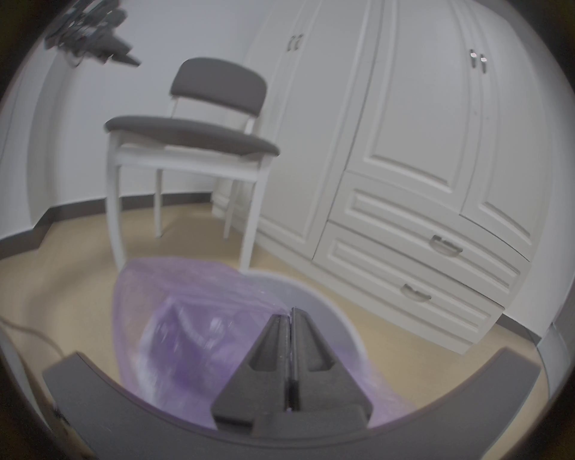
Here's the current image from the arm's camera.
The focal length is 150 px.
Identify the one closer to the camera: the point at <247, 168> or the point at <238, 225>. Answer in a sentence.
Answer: That would be the point at <247, 168>.
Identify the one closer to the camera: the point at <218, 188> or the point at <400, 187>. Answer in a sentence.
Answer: That would be the point at <400, 187>.
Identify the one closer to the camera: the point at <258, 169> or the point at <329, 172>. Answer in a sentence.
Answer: That would be the point at <258, 169>.
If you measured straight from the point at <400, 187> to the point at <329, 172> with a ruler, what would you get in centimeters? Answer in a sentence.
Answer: I'd say 24.5 cm.
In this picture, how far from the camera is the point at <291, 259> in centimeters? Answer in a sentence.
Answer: The depth is 69.4 cm.
